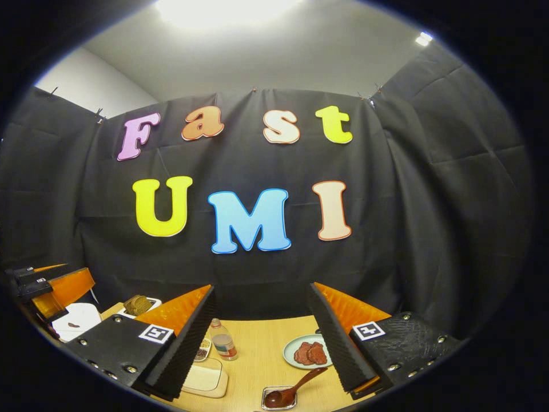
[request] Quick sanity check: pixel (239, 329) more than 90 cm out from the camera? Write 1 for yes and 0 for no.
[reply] 0
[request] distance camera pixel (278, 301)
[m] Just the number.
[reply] 0.763
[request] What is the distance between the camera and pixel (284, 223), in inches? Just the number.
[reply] 32.7
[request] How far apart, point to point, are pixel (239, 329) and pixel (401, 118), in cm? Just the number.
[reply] 146.0
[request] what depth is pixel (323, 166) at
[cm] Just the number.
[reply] 90.3
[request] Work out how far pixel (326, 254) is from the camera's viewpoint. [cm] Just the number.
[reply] 81.6
